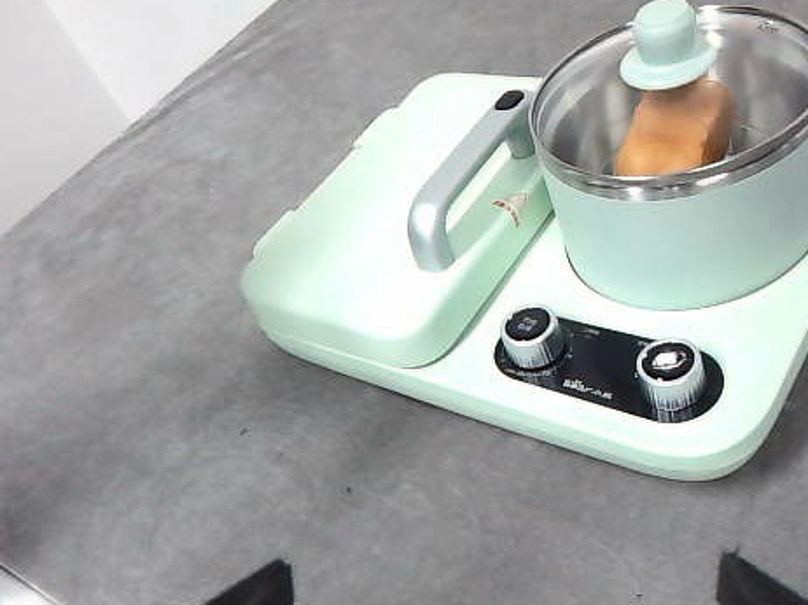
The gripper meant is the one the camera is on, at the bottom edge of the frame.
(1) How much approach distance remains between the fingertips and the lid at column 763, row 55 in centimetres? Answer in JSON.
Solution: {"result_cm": 36.1}
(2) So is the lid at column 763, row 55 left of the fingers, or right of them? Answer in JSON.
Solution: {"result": "right"}
